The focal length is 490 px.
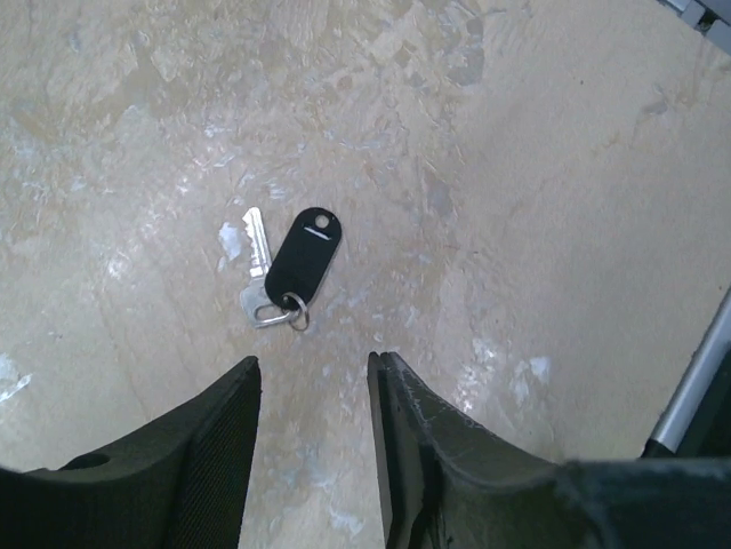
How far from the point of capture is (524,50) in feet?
0.840

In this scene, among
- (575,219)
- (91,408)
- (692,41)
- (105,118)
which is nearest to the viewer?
(91,408)

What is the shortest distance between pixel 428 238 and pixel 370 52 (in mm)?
97

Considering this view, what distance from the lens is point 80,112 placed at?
213 mm

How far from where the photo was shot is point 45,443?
0.188 meters

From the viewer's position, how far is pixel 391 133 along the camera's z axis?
0.235 m

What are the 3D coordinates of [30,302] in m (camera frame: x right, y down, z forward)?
(-0.138, 0.012, 0.196)

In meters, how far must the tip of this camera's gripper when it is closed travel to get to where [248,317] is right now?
0.072

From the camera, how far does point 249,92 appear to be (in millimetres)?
228

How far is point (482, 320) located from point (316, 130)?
117 mm

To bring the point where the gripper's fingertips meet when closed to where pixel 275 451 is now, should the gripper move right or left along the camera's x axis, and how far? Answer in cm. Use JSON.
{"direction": "left", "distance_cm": 2.4}

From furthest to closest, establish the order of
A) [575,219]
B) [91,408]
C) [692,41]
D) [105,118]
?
[692,41] → [575,219] → [105,118] → [91,408]

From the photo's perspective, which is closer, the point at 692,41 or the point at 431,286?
the point at 431,286

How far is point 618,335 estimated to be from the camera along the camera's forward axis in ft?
0.773

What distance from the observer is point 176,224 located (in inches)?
8.32

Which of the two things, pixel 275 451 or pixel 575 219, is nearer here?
pixel 275 451

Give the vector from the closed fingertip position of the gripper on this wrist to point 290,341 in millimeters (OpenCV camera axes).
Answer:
(-19, 3, 63)

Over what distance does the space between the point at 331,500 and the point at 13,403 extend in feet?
0.439

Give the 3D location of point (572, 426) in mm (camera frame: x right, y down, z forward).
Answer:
(94, 69, 224)

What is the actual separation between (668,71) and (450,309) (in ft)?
0.598

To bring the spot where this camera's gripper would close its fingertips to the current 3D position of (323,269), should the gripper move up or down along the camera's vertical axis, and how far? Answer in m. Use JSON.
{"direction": "up", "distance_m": 0.028}

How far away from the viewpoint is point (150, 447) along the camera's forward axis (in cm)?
7.7

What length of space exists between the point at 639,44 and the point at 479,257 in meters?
0.155

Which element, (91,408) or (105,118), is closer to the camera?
(91,408)

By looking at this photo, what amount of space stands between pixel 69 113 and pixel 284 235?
11.0cm

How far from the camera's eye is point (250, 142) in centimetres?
22.3

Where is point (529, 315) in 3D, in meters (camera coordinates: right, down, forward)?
(0.076, 0.019, 0.230)
